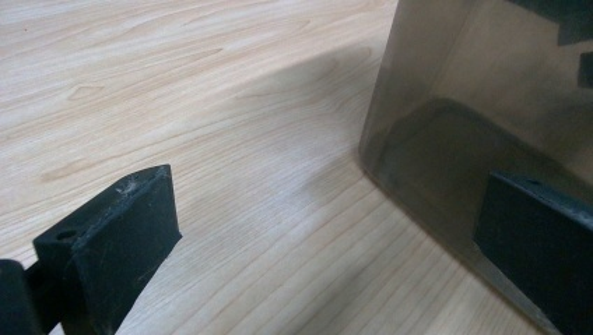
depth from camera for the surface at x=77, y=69 20.8 centimeters or so.
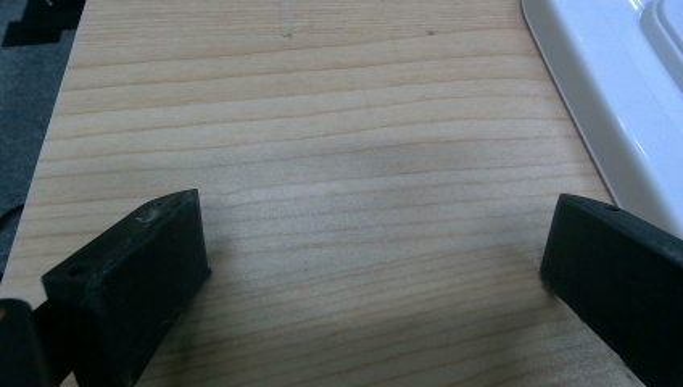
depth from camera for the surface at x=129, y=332 6.1 centimeters or so.
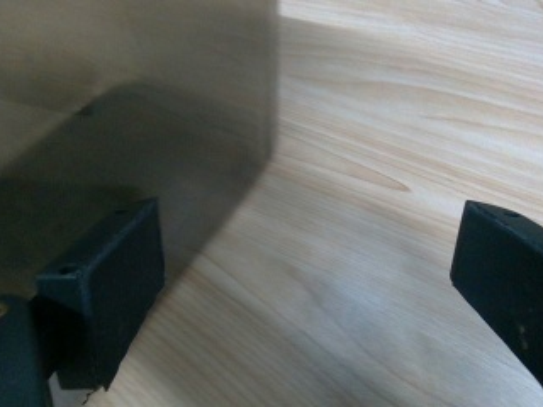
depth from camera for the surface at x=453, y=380 11.6 centimeters or so.
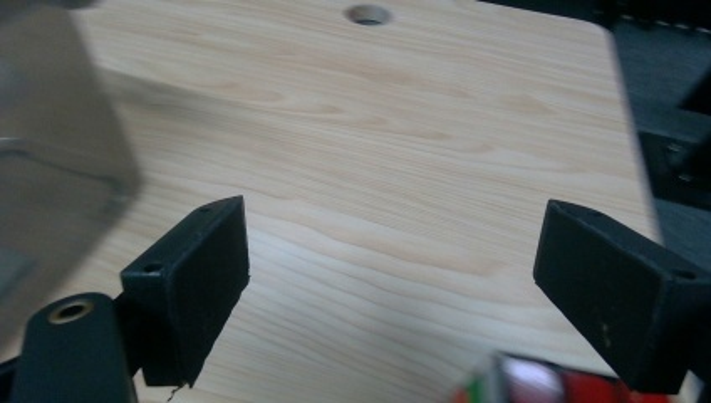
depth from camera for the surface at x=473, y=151 26.5 centimeters or so.
